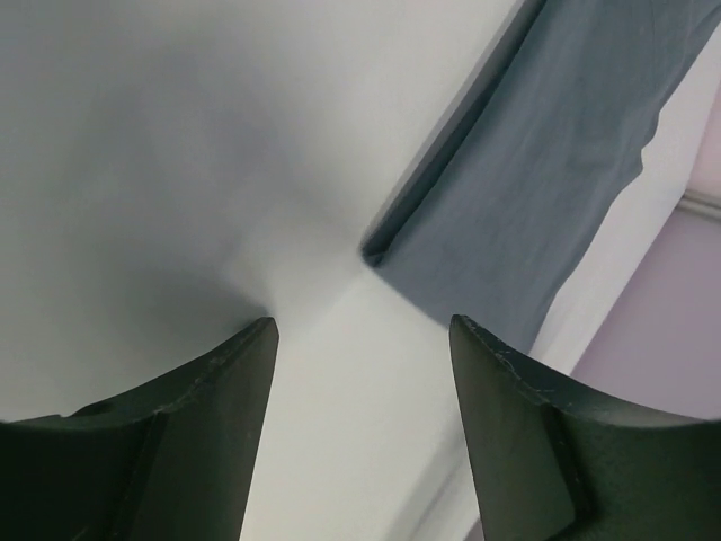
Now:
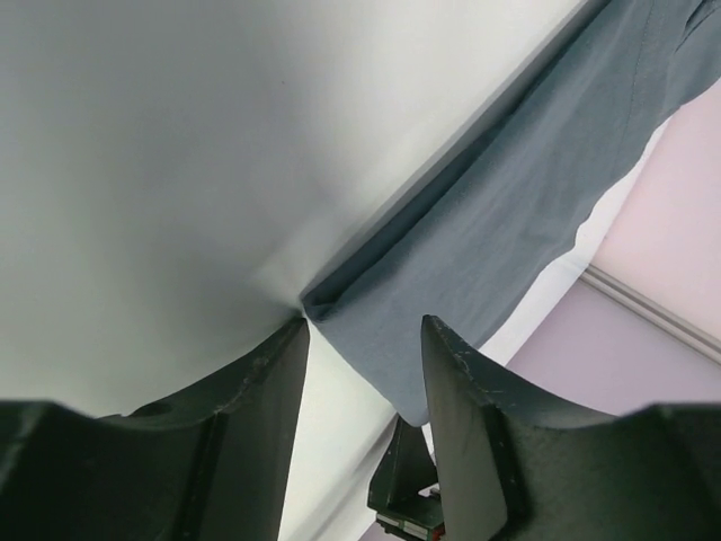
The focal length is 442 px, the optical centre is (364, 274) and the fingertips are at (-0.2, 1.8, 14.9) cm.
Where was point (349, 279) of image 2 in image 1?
[394, 230]
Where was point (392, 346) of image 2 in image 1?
[455, 287]
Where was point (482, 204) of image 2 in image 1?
[509, 144]
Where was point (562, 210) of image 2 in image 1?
[607, 132]
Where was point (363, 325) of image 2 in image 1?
[419, 269]
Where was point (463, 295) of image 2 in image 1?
[518, 234]
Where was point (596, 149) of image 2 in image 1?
[626, 63]
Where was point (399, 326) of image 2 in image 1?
[456, 267]
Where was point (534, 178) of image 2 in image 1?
[560, 109]
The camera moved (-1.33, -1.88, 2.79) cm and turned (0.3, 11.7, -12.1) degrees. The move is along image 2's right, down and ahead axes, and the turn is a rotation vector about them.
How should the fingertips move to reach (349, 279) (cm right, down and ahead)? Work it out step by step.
Same point in image 1: (394, 230)
Lens distortion: small
With the camera's turn undone = (394, 230) rotated by (-0.3, -11.7, 12.1) degrees = (312, 230)
Disparity in y = 230 - 279 = -49 px
Pixels from centre = 230 - 274 = -44 px
Depth = (focal length · move down - pixels from centre · move ahead) / disparity = (442 · (-1.88) - (-44) · 2.79) / (-49) = (-830.96 - (-122.76)) / (-49) = -708.2 / (-49) = 14.5 cm
Right of the camera = (x - centre x) · depth / focal length = (349 - 364) · 14.5 / 442 = -0.5 cm
Down from the camera = (y - centre y) · depth / focal length = (279 - 274) · 14.5 / 442 = 0.2 cm
Offset = (right, down, depth) - fingertips = (-0.5, 0.2, 14.5) - (-0.2, 1.8, 14.9) = (-0.3, -1.6, -0.4) cm
Is that point where the fingertips would close? maybe
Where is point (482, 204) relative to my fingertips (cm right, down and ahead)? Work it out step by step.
Same point in image 1: (509, 144)
Lens distortion: small
With the camera's turn undone = (509, 144) rotated by (-0.3, -11.7, 12.1) degrees = (437, 175)
Disparity in x = 437 - 482 = -45 px
Pixels from centre = 437 - 364 = 73 px
Depth = (focal length · move right - pixels from centre · move ahead) / disparity = (442 · (-1.33) - 73 · 2.79) / (-45) = (-587.86 - 203.67) / (-45) = -791.53 / (-45) = 17.6 cm
Right of the camera = (x - centre x) · depth / focal length = (482 - 364) · 17.6 / 442 = 4.7 cm
Down from the camera = (y - centre y) · depth / focal length = (204 - 274) · 17.6 / 442 = -2.8 cm
Offset = (right, down, depth) - fingertips = (4.7, -2.8, 17.6) - (-0.2, 1.8, 14.9) = (4.9, -4.6, 2.7) cm
Is that point where the fingertips would close? no
